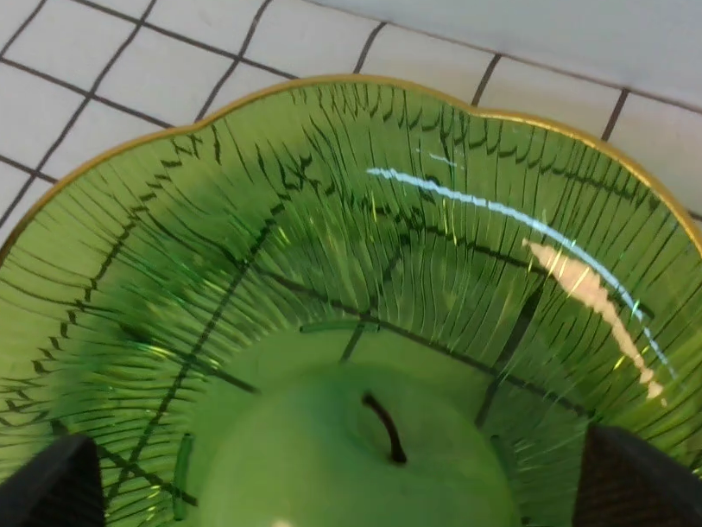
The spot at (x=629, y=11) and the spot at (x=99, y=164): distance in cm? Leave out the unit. 17.9
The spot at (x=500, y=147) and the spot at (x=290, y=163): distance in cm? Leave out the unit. 7.3
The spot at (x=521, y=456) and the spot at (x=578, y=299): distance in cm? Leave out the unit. 5.4
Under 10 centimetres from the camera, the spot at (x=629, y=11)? No.
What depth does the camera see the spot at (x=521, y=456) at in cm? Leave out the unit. 24.4
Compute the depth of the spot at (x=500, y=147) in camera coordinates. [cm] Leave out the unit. 25.0
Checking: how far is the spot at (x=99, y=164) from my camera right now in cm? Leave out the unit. 25.6
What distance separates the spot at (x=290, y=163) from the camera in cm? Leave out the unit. 27.7
